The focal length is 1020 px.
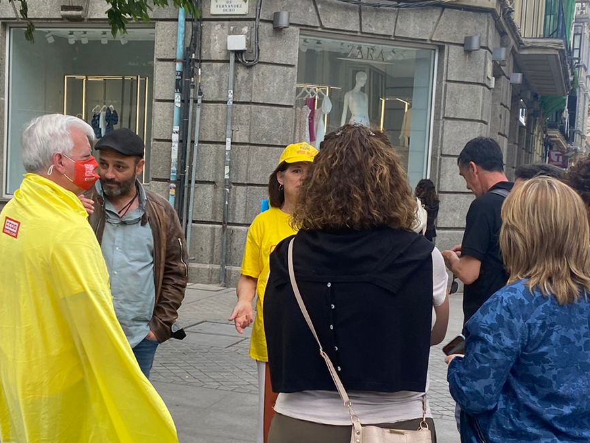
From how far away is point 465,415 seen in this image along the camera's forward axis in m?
2.88

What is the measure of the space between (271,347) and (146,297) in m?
1.89

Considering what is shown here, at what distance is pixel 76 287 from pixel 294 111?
11598 mm

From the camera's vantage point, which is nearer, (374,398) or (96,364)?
(374,398)

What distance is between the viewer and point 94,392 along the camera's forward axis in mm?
3532

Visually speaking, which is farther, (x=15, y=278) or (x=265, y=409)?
(x=265, y=409)

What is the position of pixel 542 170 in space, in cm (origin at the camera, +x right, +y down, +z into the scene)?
(107, -22, 455)

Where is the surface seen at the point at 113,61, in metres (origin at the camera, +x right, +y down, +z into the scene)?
(-2.80, -2.46, 15.65)

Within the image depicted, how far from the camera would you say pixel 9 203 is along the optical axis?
3.64 meters

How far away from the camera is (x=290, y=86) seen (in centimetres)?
1470

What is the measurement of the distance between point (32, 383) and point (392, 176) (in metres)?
1.50

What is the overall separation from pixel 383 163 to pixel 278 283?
1.42 feet

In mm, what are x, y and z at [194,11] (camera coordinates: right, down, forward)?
(-928, -1930, 9451)

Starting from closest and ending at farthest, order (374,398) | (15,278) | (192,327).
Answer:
1. (374,398)
2. (15,278)
3. (192,327)

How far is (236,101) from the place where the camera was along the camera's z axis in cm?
1448

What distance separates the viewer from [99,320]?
11.3 ft

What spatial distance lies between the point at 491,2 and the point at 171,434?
1369cm

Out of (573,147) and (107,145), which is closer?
(107,145)

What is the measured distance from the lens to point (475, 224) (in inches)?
176

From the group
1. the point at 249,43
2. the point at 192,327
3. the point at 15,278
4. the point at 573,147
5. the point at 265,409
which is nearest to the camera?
the point at 15,278

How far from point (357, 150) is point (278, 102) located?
1187 cm

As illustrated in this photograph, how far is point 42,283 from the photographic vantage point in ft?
11.3

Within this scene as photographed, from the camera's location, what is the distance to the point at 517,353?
2.78 meters
